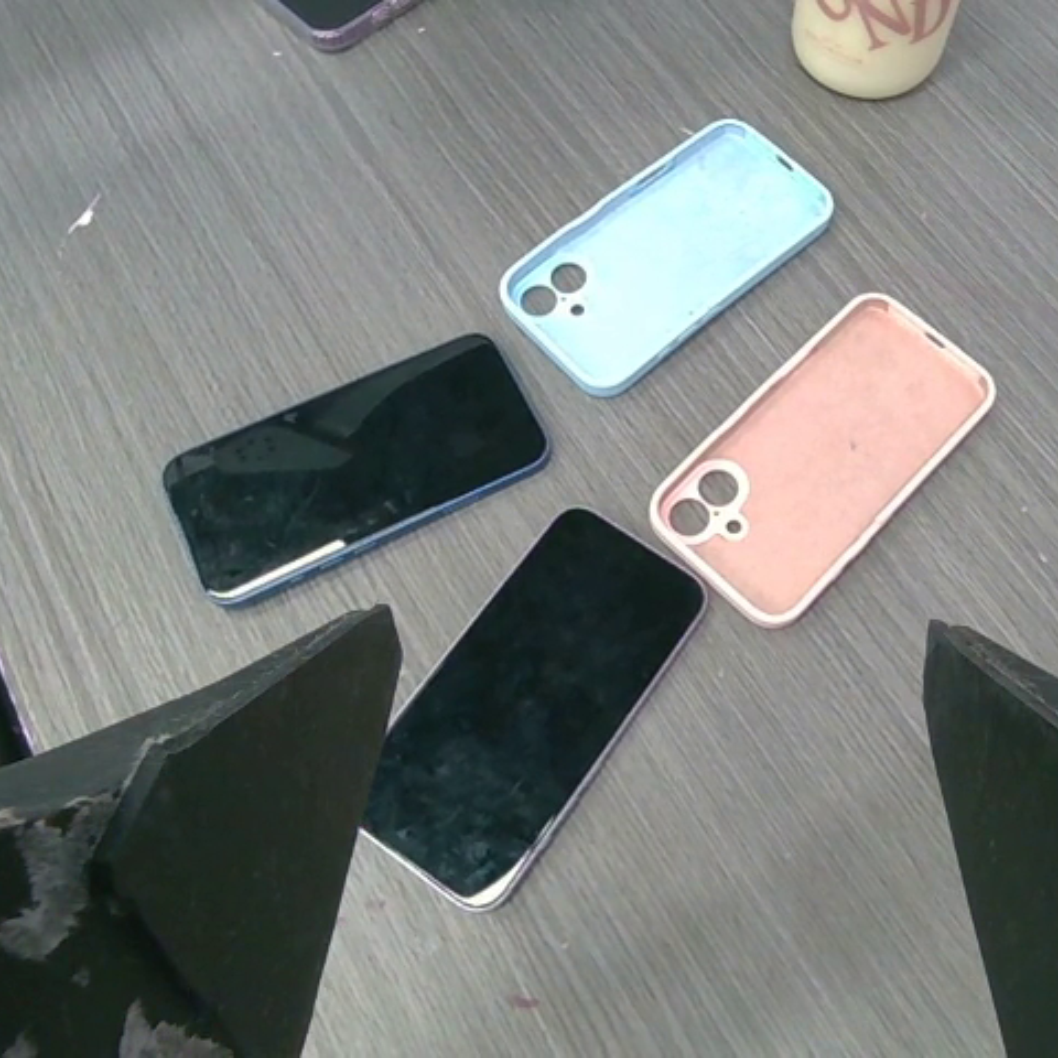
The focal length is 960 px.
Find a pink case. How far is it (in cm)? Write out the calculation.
Pixel: (834, 441)
Edges: (757, 392), (888, 516)
Span in the image = sqrt((888 - 757)**2 + (516 - 392)**2) = 180 px
Real span ~ 7.7 cm
Distance = focal length * real span / span in the image = 960 * 7.7 / 180 = 41.1 cm
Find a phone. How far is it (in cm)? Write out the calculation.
Pixel: (527, 699)
Edges: (412, 868), (638, 542)
Span in the image = sqrt((638 - 412)**2 + (868 - 542)**2) = 397 px
Real span ~ 14.5 cm
Distance = focal length * real span / span in the image = 960 * 14.5 / 397 = 35.1 cm
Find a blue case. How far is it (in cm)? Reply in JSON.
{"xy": [710, 219], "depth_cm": 44.3}
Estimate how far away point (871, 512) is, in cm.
39.0
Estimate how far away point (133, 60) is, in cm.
47.2
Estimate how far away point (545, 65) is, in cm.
47.9
